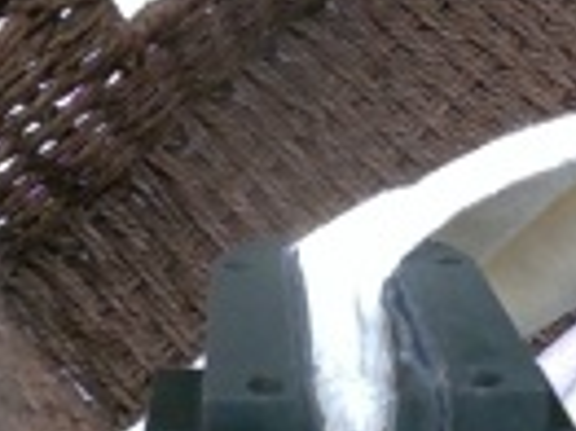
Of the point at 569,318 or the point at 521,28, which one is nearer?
the point at 569,318

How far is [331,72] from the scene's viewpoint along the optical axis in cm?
32.9

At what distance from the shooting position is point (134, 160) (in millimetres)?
315

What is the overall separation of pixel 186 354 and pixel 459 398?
0.22 meters

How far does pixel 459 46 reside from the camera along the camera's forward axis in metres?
0.33

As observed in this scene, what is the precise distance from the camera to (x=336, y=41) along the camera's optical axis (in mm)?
333

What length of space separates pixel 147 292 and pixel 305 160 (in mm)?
67

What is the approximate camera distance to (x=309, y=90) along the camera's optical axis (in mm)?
325

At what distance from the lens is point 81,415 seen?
0.863ft

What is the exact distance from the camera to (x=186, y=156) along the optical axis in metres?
0.32

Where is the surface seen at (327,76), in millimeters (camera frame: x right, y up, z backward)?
(13, 47, -328)

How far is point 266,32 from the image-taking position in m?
0.32

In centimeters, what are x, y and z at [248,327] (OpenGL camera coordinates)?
(-0.4, -1.0, -8.8)

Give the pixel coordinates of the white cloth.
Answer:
(556,200)

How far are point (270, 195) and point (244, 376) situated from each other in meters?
0.23

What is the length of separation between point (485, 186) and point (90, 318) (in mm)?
197

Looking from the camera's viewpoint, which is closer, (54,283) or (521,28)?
(54,283)
